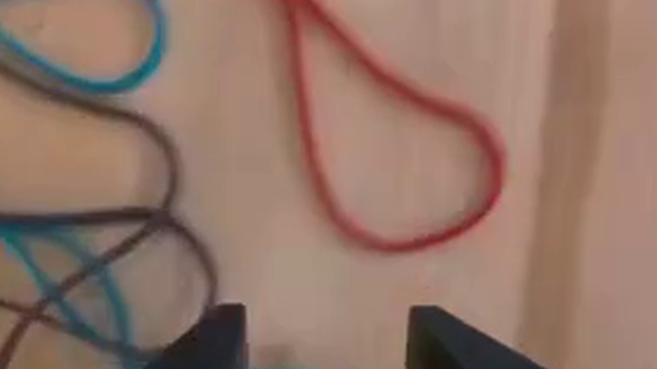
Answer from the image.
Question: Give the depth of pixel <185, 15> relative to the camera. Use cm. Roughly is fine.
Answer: Looking through the camera, pixel <185, 15> is about 17 cm away.

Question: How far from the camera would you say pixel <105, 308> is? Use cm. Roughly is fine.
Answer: The depth of pixel <105, 308> is 15 cm.

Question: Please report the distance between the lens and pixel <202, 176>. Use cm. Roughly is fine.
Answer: Looking through the camera, pixel <202, 176> is about 16 cm away.

